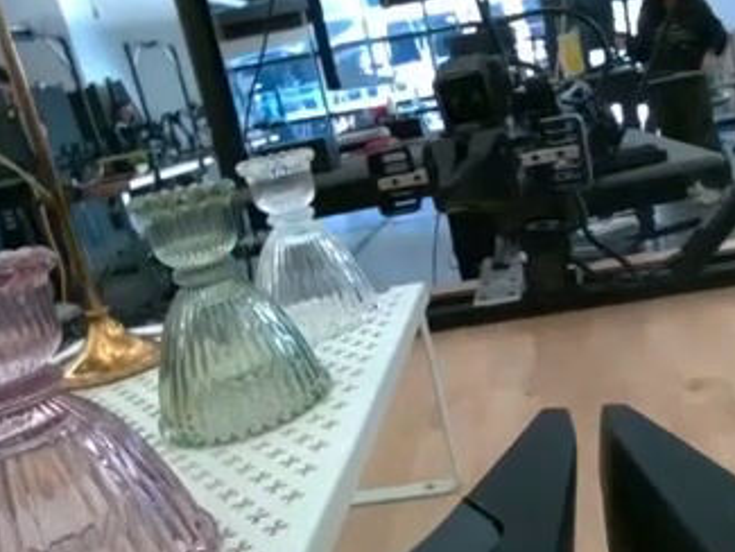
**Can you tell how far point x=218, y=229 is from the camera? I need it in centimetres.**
28.8 centimetres or so.

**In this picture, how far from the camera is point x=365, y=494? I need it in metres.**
Maybe 0.488 metres.

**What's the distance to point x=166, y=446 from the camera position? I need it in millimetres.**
It's roughly 297 millimetres from the lens.

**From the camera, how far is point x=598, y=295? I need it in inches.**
28.7 inches or so.

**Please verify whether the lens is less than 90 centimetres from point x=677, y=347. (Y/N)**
Y

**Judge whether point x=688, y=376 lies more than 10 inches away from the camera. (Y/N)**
Y

